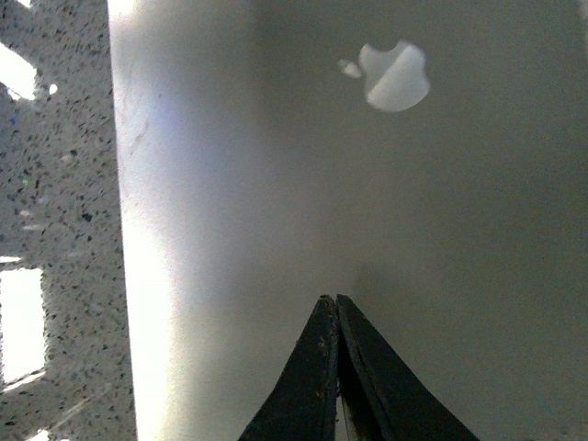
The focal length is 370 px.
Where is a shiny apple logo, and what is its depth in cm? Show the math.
Pixel: (397, 83)
Endpoints: (375, 49), (411, 107)
Apparent span = √((411 - 375)² + (107 - 49)²) = 68 px
Real span ≈ 2.9 cm
Distance from the camera = focal length · real span / apparent span = 370 · 2.9 / 68 = 15.8 cm
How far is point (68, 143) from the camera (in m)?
0.142
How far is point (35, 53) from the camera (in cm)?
14.3
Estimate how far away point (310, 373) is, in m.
0.069
